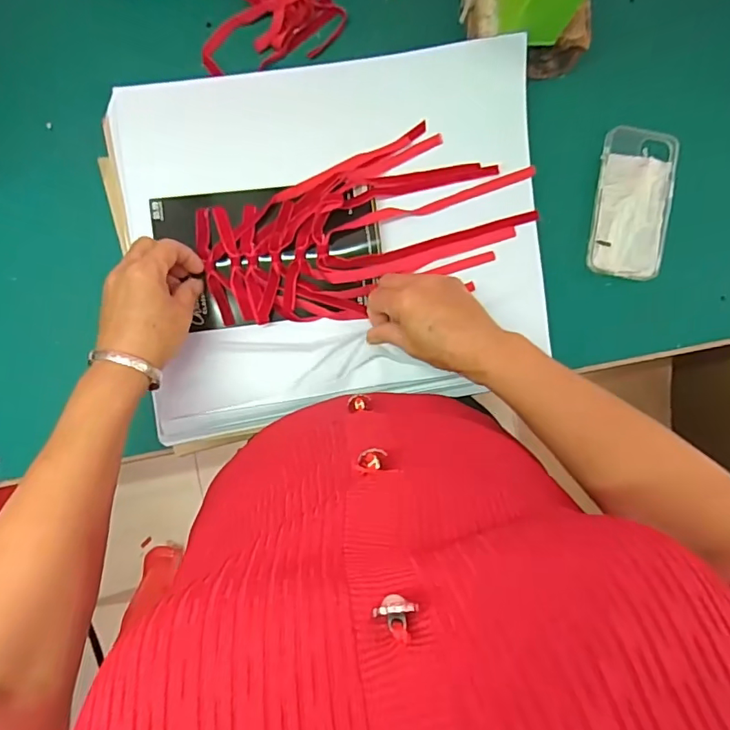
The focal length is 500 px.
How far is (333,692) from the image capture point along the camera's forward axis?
5.91 inches

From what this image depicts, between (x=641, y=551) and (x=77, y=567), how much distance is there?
29.8cm

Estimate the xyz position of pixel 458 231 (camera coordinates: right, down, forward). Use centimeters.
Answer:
(8.8, -12.7, 48.0)

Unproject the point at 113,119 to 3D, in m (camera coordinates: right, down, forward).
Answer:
(-0.229, -0.223, 0.451)

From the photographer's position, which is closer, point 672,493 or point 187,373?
point 672,493

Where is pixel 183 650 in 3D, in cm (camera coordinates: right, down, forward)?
(-5.6, 8.7, 15.4)

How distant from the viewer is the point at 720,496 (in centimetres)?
31.2

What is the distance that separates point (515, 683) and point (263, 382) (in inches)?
14.32

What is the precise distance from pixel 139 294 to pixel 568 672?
35.0 centimetres

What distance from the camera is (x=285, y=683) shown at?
5.94 inches

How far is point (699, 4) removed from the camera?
0.617 meters

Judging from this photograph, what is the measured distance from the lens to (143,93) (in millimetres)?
454

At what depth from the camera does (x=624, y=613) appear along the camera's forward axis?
15.5 cm

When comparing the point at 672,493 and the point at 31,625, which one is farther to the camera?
the point at 672,493

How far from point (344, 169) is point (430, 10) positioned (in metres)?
0.198

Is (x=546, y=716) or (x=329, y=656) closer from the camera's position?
(x=546, y=716)

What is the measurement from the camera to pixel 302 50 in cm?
49.2

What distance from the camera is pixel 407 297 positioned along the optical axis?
0.406 metres

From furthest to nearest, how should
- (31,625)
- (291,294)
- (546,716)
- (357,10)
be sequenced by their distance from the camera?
(357,10) > (291,294) > (31,625) > (546,716)

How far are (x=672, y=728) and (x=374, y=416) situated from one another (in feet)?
0.747

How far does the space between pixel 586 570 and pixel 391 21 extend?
1.773ft

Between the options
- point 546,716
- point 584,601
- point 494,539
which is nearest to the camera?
point 546,716

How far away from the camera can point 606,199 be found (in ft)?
1.724
